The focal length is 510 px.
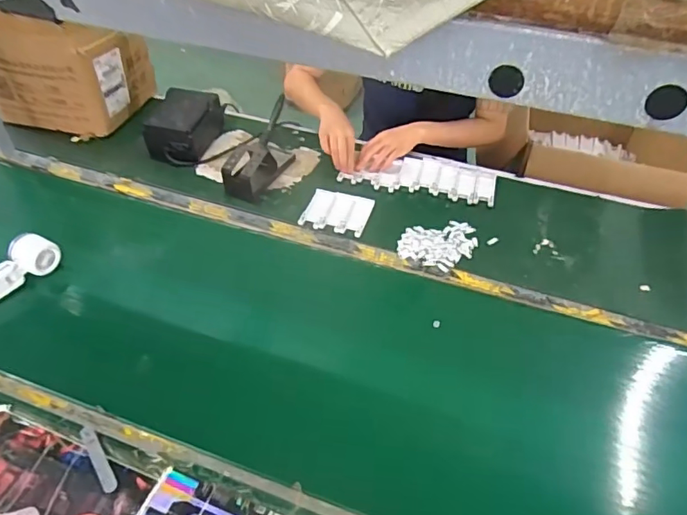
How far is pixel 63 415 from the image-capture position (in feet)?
2.194

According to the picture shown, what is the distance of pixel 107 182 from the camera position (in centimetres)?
104.0

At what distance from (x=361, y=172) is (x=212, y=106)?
0.350 metres

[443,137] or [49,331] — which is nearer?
[49,331]

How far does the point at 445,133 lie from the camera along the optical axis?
1082mm

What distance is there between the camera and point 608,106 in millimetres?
199

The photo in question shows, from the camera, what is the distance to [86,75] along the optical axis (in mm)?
1035

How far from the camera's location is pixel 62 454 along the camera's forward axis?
62.7 cm

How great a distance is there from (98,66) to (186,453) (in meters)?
0.806

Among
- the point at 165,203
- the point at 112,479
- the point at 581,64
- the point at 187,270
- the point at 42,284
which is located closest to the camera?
the point at 581,64

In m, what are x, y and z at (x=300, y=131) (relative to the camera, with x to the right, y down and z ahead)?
(-0.096, -0.283, 1.159)

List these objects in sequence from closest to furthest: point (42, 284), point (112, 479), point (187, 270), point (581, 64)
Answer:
point (581, 64) < point (112, 479) < point (42, 284) < point (187, 270)

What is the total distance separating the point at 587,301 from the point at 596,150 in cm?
86.0

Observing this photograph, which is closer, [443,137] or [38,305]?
[38,305]

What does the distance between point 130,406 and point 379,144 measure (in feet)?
2.303

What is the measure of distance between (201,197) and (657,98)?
0.932 m

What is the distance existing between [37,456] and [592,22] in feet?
2.362

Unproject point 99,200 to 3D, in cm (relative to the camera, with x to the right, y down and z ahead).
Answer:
(-68.3, -15.9, 143.8)

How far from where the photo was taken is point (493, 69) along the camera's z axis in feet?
0.674

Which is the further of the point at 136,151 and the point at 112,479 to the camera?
the point at 136,151

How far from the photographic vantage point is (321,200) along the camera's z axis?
38.75 inches

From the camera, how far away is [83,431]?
65.0 cm

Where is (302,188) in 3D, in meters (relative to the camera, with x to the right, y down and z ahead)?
(-0.080, -0.136, 1.012)
